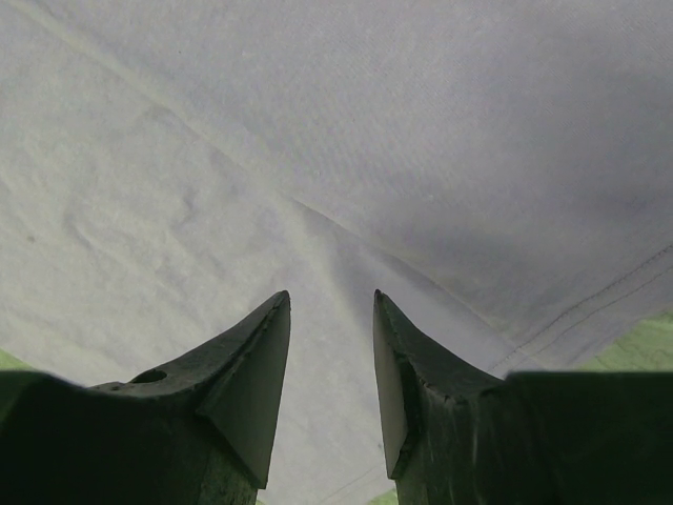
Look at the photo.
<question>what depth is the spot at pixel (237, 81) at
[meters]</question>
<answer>0.16 meters</answer>
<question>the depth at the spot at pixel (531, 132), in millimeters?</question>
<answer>146 millimeters</answer>
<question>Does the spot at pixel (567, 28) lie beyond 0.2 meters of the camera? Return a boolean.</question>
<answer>False</answer>
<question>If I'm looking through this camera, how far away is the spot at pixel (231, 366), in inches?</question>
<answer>3 inches</answer>
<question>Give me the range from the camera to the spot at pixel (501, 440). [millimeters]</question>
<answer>36 millimeters</answer>
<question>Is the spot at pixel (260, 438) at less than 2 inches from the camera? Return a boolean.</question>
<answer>False</answer>
